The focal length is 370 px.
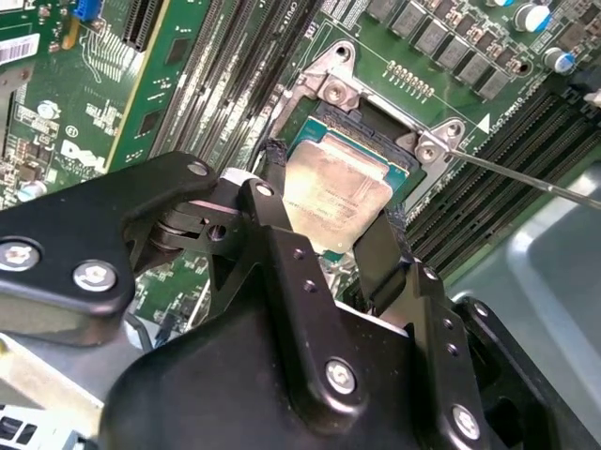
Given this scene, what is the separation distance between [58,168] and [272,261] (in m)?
0.14

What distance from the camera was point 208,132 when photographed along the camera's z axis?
0.511 ft

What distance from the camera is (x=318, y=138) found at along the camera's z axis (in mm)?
138

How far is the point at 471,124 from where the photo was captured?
0.15 meters

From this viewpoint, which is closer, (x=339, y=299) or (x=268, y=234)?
(x=268, y=234)

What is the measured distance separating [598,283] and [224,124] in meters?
0.16

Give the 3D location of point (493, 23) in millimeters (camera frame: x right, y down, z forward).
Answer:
(69, -71, 131)

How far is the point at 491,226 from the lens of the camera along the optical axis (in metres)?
0.18

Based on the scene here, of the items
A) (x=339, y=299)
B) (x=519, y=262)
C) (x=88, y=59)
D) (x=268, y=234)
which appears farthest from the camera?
(x=339, y=299)

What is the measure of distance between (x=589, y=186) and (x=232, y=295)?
0.16 meters

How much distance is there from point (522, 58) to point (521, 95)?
1.4 cm

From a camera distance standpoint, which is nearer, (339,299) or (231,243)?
(231,243)

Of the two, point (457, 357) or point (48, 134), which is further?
point (48, 134)

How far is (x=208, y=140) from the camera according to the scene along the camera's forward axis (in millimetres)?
158

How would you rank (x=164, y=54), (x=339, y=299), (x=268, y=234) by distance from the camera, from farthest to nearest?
(x=339, y=299)
(x=164, y=54)
(x=268, y=234)

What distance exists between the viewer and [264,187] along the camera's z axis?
114 millimetres

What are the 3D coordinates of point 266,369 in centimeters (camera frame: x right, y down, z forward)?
(-0.6, 2.5, 6.4)

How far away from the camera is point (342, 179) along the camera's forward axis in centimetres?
14.0

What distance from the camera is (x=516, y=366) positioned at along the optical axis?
95 mm

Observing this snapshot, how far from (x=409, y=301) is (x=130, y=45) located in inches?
5.05

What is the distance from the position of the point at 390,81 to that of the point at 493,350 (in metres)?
0.10

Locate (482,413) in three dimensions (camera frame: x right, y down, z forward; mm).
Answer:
(35, 37, 71)

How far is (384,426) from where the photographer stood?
6.6 cm
